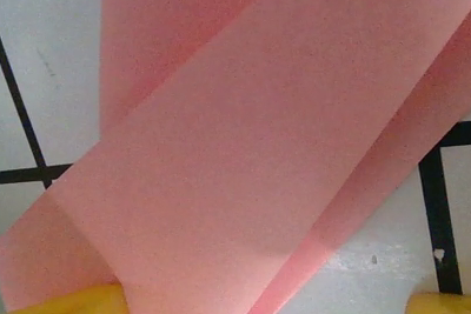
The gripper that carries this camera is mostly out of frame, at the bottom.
1. pointing line of jaws within 30 millimeters of the paper located at (303, 29)
Nope.
